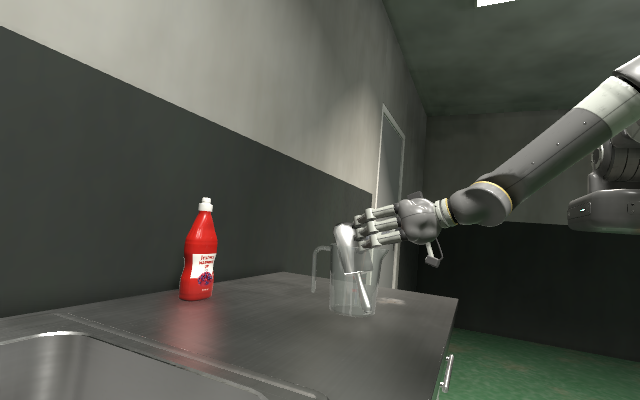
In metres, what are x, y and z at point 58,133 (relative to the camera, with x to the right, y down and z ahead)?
(-0.450, -0.114, 0.583)

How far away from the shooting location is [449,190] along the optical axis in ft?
14.369

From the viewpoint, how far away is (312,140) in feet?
4.860

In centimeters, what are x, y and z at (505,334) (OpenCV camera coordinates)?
(216.3, 156.9, 395.2)

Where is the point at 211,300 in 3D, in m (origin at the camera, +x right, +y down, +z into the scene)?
(-0.239, 0.221, 0.747)

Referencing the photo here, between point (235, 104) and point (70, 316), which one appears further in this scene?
point (235, 104)

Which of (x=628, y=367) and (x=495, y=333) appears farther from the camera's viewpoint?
(x=495, y=333)

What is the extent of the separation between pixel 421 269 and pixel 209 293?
4.039 m

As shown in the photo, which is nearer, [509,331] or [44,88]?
[44,88]

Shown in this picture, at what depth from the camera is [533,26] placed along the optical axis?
250.8 centimetres

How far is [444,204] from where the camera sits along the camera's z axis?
686mm

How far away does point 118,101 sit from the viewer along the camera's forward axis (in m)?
0.677

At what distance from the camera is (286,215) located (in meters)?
1.299

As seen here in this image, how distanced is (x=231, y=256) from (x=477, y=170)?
3992 millimetres

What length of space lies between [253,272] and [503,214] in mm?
777

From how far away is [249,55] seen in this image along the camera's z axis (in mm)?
1056

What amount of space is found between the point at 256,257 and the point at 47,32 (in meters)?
0.776

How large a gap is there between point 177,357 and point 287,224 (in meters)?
0.889

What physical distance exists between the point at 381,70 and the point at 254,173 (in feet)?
5.624

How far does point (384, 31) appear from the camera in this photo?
246.6cm

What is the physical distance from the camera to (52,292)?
23.07 inches

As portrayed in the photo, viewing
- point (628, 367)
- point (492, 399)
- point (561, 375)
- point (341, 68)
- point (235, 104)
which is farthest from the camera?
point (628, 367)

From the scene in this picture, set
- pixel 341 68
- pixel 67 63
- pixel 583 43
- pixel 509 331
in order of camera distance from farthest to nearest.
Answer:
pixel 509 331 > pixel 583 43 > pixel 341 68 > pixel 67 63
